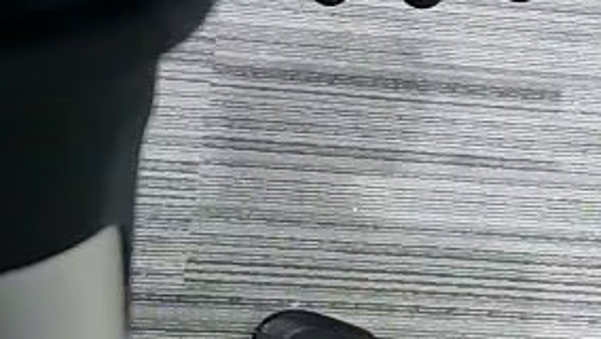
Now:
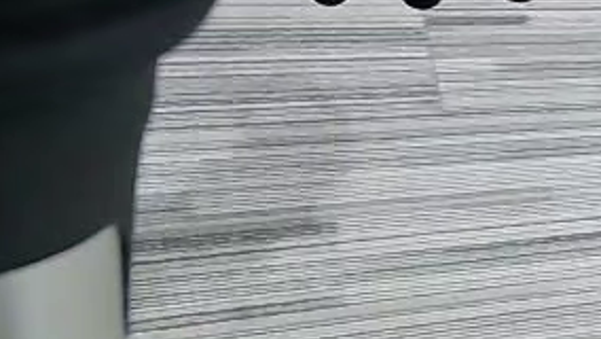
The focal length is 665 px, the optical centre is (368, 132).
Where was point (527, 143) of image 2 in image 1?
out of view
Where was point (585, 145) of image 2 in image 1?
out of view
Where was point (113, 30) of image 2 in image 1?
on the gripper
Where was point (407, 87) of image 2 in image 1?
out of view
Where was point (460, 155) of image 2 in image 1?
out of view
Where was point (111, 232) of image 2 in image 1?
on the gripper
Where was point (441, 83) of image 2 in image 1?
out of view
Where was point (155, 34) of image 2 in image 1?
on the gripper
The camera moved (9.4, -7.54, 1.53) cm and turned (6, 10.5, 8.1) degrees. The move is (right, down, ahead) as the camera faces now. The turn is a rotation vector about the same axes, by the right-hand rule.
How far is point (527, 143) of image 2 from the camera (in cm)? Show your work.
In image 1: out of view, so can't triangulate
Depth by eye ≈ 71.5 cm
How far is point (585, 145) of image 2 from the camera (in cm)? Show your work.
In image 1: out of view, so can't triangulate
Depth by eye ≈ 72.8 cm
